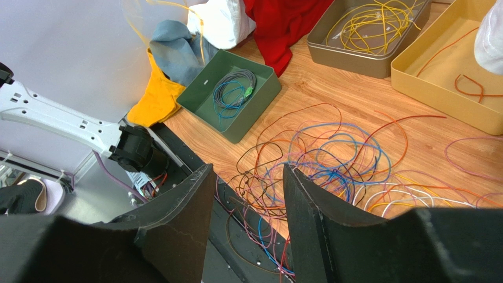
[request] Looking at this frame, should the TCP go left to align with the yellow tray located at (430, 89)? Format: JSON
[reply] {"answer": false}
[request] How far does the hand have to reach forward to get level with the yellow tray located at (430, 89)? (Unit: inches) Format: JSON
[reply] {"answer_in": 9.1}
